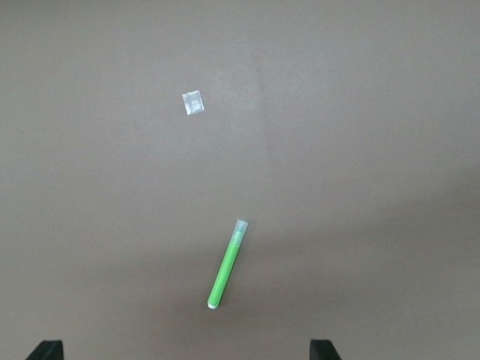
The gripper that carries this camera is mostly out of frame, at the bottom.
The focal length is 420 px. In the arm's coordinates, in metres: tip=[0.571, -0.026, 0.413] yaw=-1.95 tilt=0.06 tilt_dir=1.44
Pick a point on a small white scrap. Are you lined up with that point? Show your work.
Small white scrap: at (194, 102)
Where the gripper would land: (225, 206)
Offset right in the image ≈ -0.038 m
Offset up in the image ≈ 0.140 m
Image right, in the arm's axes = (cos(yaw), sin(yaw)) = (cos(-1.95), sin(-1.95)) = (-0.370, -0.929)
Image up, in the arm's axes = (-sin(yaw), cos(yaw)) = (0.929, -0.370)
Move = offset right × image right + offset up × image up = -0.038 × (-0.370, -0.929) + 0.140 × (0.929, -0.370) = (0.144, -0.016) m
New position = tip + move = (0.571, -0.026) + (0.144, -0.016) = (0.715, -0.042) m
Distance to move = √(0.144² + (-0.016)²) = 0.145 m
Lined up (within 0.02 m)? 0.145 ≥ 0.02, so no
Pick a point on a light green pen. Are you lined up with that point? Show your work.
Light green pen: at (227, 265)
Where the gripper would land: (225, 206)
Offset right in the image ≈ 0.001 m
Offset up in the image ≈ -0.080 m
Image right, in the arm's axes = (cos(yaw), sin(yaw)) = (cos(-1.95), sin(-1.95)) = (-0.370, -0.929)
Image up, in the arm's axes = (-sin(yaw), cos(yaw)) = (0.929, -0.370)
Move = offset right × image right + offset up × image up = 0.001 × (-0.370, -0.929) + (-0.080) × (0.929, -0.370) = (-0.075, 0.029) m
New position = tip + move = (0.571, -0.026) + (-0.075, 0.029) = (0.496, 0.003) m
Distance to move = √((-0.075)² + 0.029²) = 0.080 m
Lined up (within 0.02 m)? 0.080 ≥ 0.02, so no
